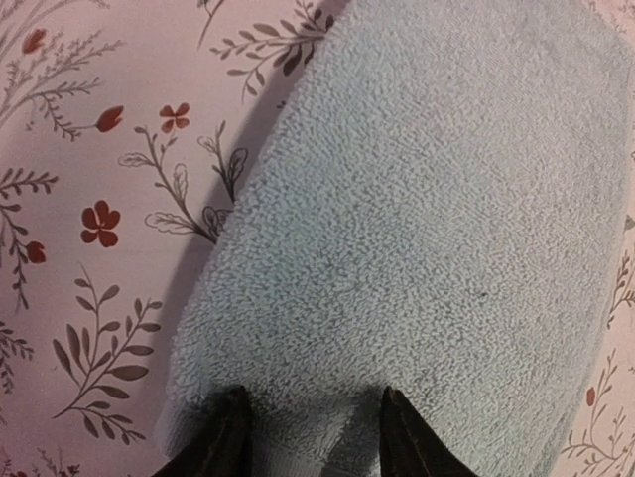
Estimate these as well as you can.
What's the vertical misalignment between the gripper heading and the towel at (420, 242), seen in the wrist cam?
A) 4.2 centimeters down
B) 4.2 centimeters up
B) 4.2 centimeters up
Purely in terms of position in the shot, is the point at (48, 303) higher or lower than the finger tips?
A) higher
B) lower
A) higher
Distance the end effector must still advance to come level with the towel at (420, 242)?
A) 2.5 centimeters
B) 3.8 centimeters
A) 2.5 centimeters
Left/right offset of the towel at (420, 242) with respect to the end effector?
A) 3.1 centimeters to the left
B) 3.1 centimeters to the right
B) 3.1 centimeters to the right
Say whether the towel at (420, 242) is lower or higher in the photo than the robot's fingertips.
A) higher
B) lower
A) higher
